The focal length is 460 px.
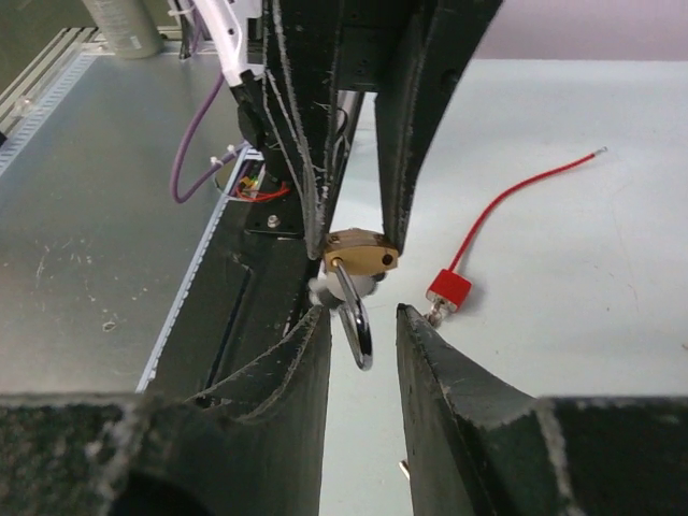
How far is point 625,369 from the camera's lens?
1.266ft

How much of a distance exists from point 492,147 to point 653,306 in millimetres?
252

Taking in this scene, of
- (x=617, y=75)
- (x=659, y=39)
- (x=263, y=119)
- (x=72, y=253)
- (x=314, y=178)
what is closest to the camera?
(x=314, y=178)

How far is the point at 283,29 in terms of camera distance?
0.141m

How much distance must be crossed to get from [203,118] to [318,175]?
0.545m

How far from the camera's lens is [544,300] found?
0.433 m

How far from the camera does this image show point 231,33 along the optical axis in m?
0.421

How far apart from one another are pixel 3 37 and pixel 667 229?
7.745 feet

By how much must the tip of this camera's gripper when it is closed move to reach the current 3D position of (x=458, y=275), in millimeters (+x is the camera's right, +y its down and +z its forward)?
(104, -1, 292)

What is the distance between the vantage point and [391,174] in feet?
0.602

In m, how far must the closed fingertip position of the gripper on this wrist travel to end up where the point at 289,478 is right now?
0.083

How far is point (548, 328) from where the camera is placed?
0.417 meters

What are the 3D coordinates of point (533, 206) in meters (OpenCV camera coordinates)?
(0.208, -0.056, 0.498)

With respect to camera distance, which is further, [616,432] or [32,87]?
[32,87]

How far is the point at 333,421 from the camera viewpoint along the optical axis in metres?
0.400

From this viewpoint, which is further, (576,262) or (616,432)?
(576,262)

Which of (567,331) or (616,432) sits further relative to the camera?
(567,331)

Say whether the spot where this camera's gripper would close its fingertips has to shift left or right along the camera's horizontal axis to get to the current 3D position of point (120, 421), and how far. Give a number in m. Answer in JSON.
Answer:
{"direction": "left", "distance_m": 0.023}

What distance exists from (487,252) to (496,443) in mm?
449

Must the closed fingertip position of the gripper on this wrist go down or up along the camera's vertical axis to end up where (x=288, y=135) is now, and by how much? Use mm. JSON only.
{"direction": "up", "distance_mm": 69}

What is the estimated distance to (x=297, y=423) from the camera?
0.075m

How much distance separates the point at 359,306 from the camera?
6.06 inches

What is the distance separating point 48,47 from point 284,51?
91.9cm

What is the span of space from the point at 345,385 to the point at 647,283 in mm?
303

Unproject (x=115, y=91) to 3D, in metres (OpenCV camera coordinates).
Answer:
(-0.357, -0.260, 0.737)

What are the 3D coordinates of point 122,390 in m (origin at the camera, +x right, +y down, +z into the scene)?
(-0.208, 0.125, 0.442)

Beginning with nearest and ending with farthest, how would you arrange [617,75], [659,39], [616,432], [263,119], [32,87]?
[616,432] → [263,119] → [617,75] → [659,39] → [32,87]
